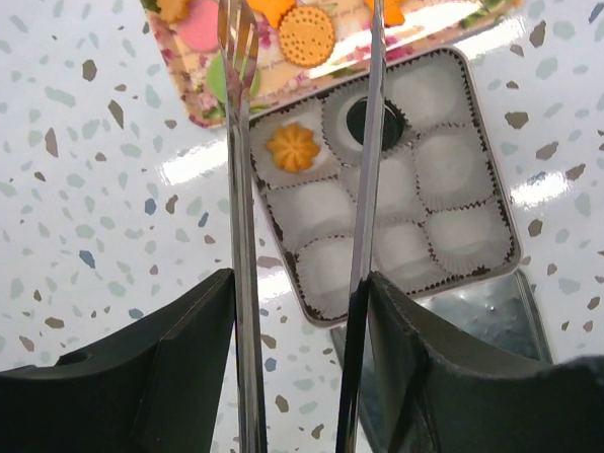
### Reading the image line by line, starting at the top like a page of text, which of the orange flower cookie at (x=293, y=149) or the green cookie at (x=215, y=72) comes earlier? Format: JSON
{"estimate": "the green cookie"}

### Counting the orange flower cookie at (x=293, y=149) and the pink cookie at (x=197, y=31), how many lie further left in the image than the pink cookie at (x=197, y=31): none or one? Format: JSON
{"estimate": "none"}

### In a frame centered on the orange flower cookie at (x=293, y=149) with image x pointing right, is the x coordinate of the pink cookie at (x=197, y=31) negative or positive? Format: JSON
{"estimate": "negative"}

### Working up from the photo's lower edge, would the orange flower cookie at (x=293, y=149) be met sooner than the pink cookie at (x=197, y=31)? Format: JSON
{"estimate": "yes"}

